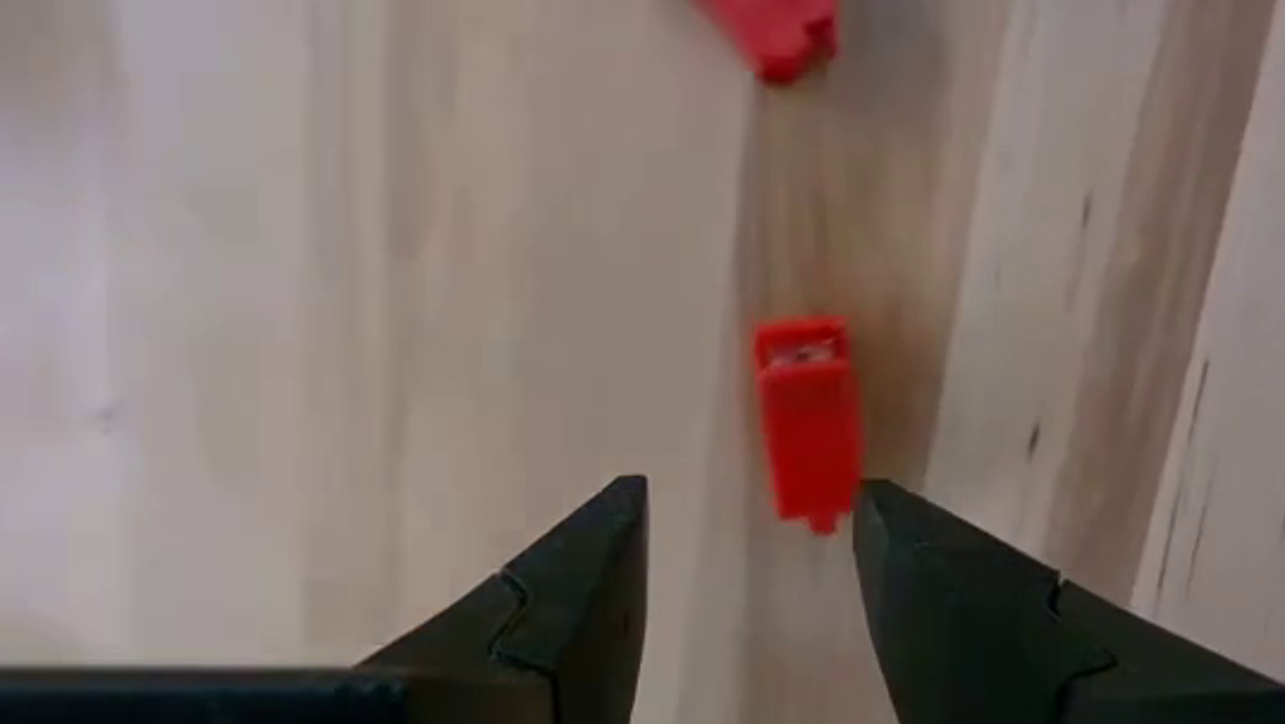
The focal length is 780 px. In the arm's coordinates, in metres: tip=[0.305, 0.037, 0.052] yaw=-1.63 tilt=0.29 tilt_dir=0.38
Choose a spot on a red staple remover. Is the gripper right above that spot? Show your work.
Red staple remover: at (782, 29)
Where the gripper would land: (762, 485)
Offset right in the image ≈ 0.002 m
Offset up in the image ≈ 0.077 m
Image right, in the arm's axes = (cos(yaw), sin(yaw)) = (cos(-1.63), sin(-1.63)) = (-0.059, -0.998)
Image up, in the arm's axes = (-sin(yaw), cos(yaw)) = (0.998, -0.059)
Move = offset right × image right + offset up × image up = 0.002 × (-0.059, -0.998) + 0.077 × (0.998, -0.059) = (0.077, -0.007) m
New position = tip + move = (0.305, 0.037) + (0.077, -0.007) = (0.382, 0.030) m
Distance to move = √(0.077² + (-0.007)²) = 0.077 m
Lined up (within 0.02 m)? 0.077 ≥ 0.02, so no
